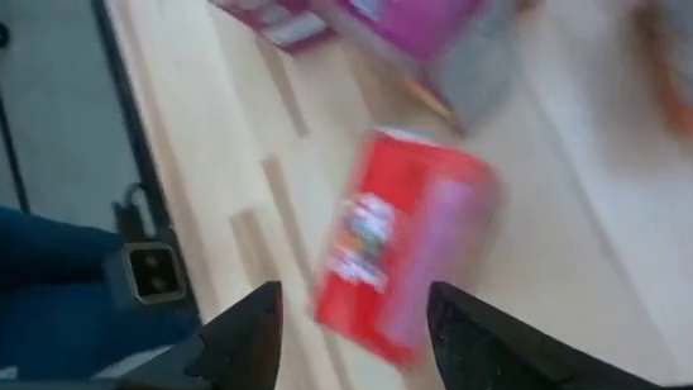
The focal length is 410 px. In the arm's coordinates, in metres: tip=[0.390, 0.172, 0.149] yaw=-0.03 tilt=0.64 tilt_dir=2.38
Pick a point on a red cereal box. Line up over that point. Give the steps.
Red cereal box: pixel (406, 247)
Where the gripper would land: (387, 291)
Gap right in the picture: about 0.006 m
Gap up in the picture: about 0.014 m
Picture right, in the arm's axes = (cos(yaw), sin(yaw)) = (cos(-0.03), sin(-0.03)) = (1.000, -0.030)
Picture up, in the arm's axes = (-sin(yaw), cos(yaw)) = (0.030, 1.000)
Move = gap right * picture right + gap up * picture up = 0.006 * (1.000, -0.030) + 0.014 * (0.030, 1.000) = (0.006, 0.014) m
Target = tip + move = (0.390, 0.172) + (0.006, 0.014) = (0.396, 0.186) m
Length of the move = sqrt(0.006^2 + 0.014^2) = 0.015 m
Already lined up (within 0.02 m)? 0.015 < 0.02, so yes
